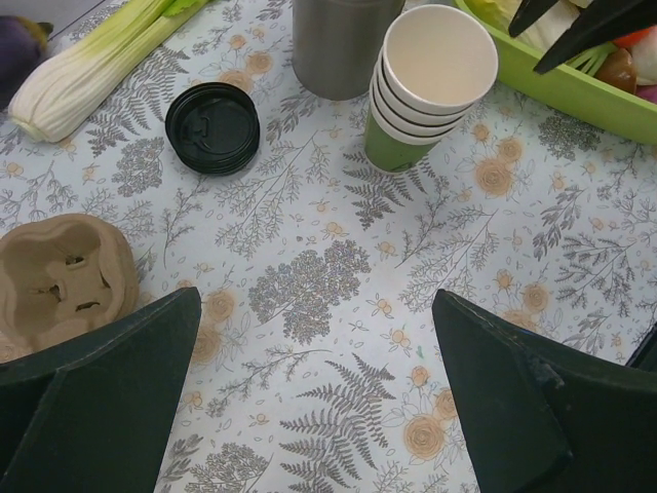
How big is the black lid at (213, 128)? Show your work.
Physical span ≈ 9.3 cm
Edge pixels: (165, 128), (259, 128)
Span in the image = 259 − 165 = 94 px
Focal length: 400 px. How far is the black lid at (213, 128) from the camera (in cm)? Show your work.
Depth = focal length × physical span ÷ span in the image = 400 × 9.3 ÷ 94 = 39.6 cm
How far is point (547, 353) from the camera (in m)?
0.087
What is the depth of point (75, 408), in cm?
7.5
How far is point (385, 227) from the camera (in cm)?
43.6
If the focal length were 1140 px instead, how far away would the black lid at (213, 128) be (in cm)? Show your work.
Depth = focal length × physical span ÷ span in the image = 1140 × 9.3 ÷ 94 = 112.8 cm
